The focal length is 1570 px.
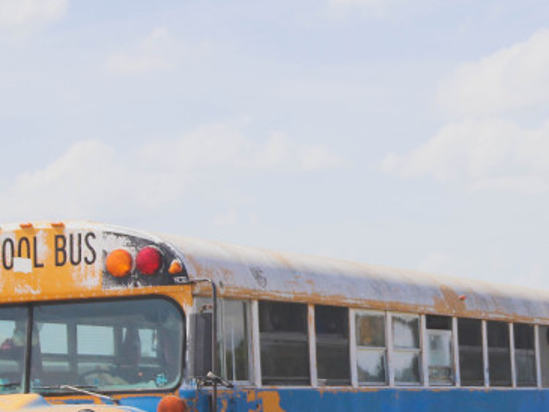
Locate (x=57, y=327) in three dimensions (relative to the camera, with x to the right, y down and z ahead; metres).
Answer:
(-1.38, 0.78, 10.12)

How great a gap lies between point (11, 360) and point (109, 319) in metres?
0.68

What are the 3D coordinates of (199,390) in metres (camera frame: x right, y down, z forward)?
(-0.47, 1.15, 9.78)

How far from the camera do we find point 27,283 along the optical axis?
401 inches

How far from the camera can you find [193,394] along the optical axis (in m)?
9.75

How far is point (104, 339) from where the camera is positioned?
33.0 ft

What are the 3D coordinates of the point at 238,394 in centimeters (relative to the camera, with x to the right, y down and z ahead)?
(-24, 124, 1029)

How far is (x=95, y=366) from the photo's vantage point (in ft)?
32.8

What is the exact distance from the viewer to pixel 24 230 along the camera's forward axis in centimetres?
1030

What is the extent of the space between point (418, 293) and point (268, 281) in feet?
8.16

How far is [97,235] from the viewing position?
10.1 m

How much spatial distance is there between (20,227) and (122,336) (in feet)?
3.35

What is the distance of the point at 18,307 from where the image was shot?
10.2m

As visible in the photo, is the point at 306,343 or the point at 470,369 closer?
the point at 306,343

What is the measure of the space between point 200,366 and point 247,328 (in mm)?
869

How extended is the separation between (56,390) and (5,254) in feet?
3.25

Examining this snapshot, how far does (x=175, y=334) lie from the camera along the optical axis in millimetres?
9871

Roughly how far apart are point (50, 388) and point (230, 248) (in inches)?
64.5

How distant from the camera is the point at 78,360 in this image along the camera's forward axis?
32.9 ft
